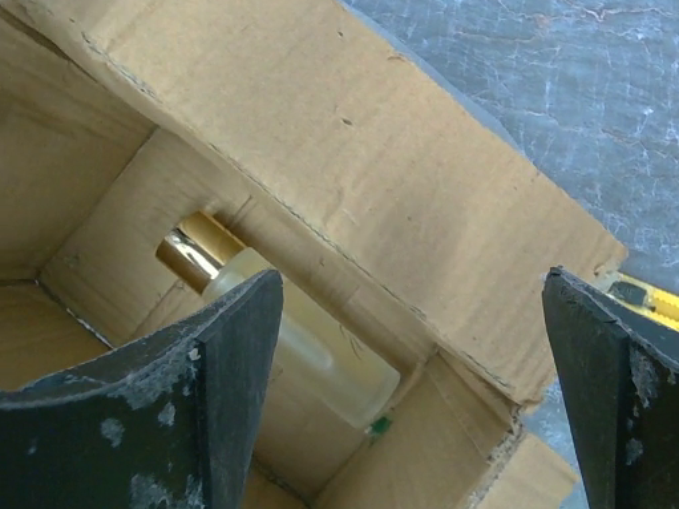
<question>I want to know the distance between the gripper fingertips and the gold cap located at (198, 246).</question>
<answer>Something like 0.209 m.</answer>
